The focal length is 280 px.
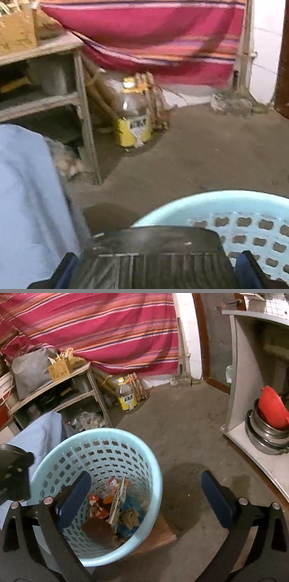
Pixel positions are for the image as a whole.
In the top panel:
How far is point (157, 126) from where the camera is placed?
55.61 inches

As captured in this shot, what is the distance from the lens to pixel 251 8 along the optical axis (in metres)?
1.444

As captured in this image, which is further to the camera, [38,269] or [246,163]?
[246,163]

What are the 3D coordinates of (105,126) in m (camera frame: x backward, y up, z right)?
(-1.305, 0.090, -0.184)

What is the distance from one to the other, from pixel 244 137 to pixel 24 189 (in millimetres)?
1249

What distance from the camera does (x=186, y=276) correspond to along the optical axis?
8.3 cm

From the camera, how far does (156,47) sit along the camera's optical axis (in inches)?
52.37

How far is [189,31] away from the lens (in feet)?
4.412

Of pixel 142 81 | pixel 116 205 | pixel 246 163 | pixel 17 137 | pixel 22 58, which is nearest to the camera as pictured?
pixel 17 137

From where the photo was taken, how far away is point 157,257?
8.9 centimetres

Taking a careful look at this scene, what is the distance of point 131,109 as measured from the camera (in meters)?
1.185

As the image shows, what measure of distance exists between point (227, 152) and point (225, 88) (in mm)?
569

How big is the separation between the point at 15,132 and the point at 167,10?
108.2cm

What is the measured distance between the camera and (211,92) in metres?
1.633

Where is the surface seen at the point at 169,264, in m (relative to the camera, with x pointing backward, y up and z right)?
(-0.087, -0.040, 0.008)

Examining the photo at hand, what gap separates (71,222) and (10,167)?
0.115 m

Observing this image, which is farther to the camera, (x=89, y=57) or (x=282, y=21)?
(x=282, y=21)

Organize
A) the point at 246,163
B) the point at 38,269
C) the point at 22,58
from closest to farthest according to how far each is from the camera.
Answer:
the point at 38,269 < the point at 22,58 < the point at 246,163

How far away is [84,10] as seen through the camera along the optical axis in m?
1.103

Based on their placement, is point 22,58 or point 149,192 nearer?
point 22,58

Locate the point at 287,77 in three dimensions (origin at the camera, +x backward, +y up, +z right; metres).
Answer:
(-1.452, 0.419, 0.834)

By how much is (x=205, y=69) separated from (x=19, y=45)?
1.038 m
